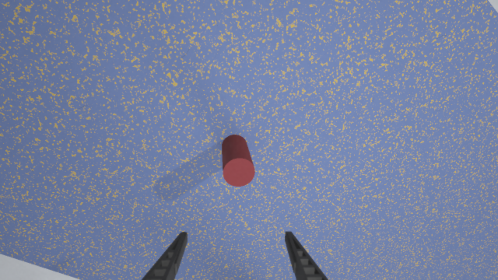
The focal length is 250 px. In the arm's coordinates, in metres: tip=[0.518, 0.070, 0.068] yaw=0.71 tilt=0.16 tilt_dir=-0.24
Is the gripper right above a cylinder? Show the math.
Cylinder: pixel (236, 161)
Where the gripper would land: (229, 167)
Error right in the image ≈ 0.009 m
Error up in the image ≈ 0.007 m
Image right, in the arm's axes = (cos(yaw), sin(yaw)) = (cos(0.71), sin(0.71)) = (0.758, 0.652)
Image up, in the arm's axes = (-sin(yaw), cos(yaw)) = (-0.652, 0.758)
Move = error right * image right + error up * image up = 0.009 * (0.758, 0.652) + 0.007 * (-0.652, 0.758) = (0.002, 0.011) m
New position = tip + move = (0.518, 0.070) + (0.002, 0.011) = (0.520, 0.081) m
Length of the move = sqrt(0.002^2 + 0.011^2) = 0.011 m
Lined up (within 0.02 m)? 0.011 < 0.02, so yes
